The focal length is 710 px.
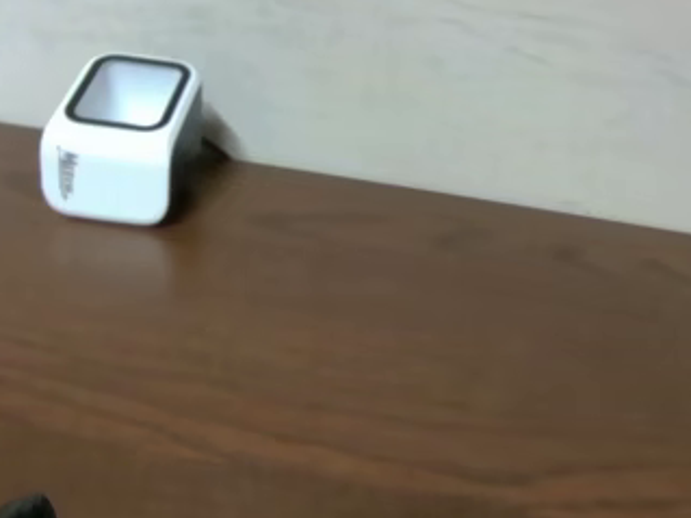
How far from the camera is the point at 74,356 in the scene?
0.37m

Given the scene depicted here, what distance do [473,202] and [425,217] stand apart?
58 millimetres

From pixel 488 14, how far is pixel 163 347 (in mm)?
347

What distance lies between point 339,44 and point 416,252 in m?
0.18

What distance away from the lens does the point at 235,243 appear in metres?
0.49

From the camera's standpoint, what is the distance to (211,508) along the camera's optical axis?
293 millimetres

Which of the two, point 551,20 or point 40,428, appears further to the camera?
point 551,20

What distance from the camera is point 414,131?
23.24 inches

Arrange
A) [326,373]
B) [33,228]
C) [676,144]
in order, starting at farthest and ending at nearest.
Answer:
[676,144] → [33,228] → [326,373]

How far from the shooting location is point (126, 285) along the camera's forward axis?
1.440 ft

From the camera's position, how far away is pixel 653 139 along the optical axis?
55.6 centimetres

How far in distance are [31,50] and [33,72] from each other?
0.060ft

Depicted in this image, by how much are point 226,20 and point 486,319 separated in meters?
0.33

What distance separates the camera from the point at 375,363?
38.9cm

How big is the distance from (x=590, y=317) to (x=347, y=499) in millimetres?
227

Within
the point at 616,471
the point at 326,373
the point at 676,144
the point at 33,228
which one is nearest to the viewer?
the point at 616,471

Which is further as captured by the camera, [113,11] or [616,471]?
[113,11]

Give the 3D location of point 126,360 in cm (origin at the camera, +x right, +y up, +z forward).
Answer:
(-11.3, -5.4, 37.5)

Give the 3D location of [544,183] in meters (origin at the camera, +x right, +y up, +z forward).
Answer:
(0.170, 0.064, 0.590)

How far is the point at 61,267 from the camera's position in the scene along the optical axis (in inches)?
17.74

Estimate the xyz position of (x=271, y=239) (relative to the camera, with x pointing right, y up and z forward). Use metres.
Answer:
(-0.050, 0.013, 0.505)

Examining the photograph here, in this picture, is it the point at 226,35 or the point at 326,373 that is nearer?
the point at 326,373

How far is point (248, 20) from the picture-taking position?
0.58 m
